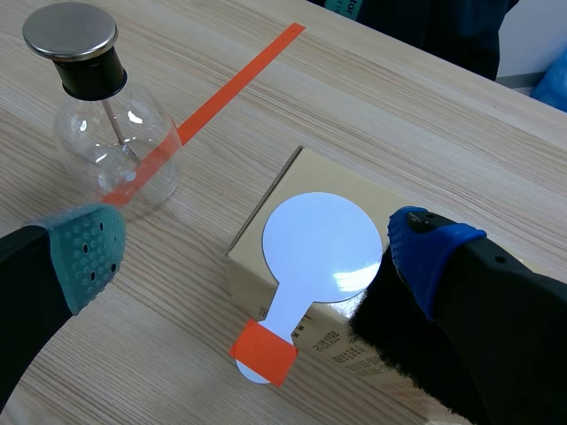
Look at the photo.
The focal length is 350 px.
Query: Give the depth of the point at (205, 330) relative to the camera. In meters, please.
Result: 0.274 meters or so.
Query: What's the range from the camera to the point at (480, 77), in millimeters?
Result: Around 462 millimeters.
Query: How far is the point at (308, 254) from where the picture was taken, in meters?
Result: I'd estimate 0.202 meters.
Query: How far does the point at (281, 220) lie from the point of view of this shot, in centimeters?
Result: It's 21.1 centimeters away.
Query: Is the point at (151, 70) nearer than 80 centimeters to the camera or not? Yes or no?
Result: Yes.
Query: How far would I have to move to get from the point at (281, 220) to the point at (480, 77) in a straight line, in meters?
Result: About 0.409 meters, straight-line.
